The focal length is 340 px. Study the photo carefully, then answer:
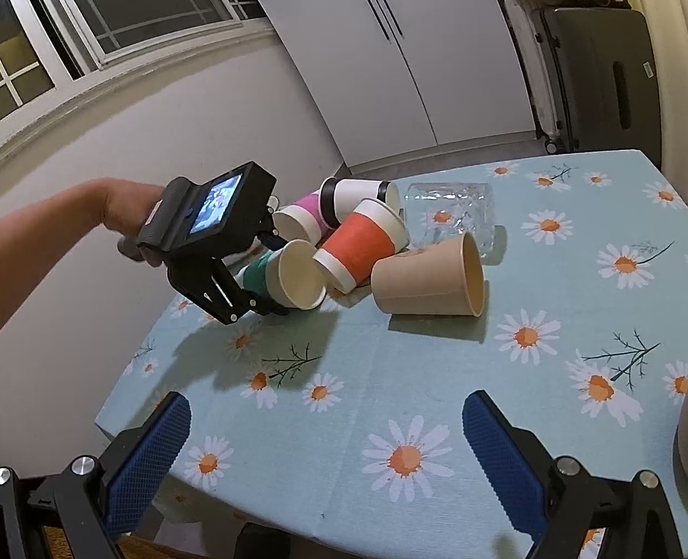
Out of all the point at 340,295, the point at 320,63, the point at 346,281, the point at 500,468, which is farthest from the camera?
the point at 320,63

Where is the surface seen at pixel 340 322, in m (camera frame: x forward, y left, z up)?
(0.340, 0.003, -0.043)

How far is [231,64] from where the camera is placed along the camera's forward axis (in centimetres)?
107.9

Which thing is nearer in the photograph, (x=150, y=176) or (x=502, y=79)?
(x=150, y=176)

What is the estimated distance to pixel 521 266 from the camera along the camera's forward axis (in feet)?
0.96

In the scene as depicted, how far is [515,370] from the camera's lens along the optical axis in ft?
0.73

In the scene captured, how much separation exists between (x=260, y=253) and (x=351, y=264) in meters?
0.24

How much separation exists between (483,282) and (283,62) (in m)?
1.56

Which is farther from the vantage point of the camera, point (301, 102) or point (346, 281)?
point (301, 102)

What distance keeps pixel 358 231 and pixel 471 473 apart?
0.25 metres

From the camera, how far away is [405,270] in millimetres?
273

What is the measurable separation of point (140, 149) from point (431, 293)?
87.5cm

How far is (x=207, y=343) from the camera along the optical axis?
410 millimetres

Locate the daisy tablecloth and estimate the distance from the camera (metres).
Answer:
(438,377), 0.247 metres

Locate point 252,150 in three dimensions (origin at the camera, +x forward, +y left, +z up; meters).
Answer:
(1.164, 0.333, 0.483)

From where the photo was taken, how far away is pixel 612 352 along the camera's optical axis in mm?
190

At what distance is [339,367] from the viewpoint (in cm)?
29.6

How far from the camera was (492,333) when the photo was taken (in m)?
0.26
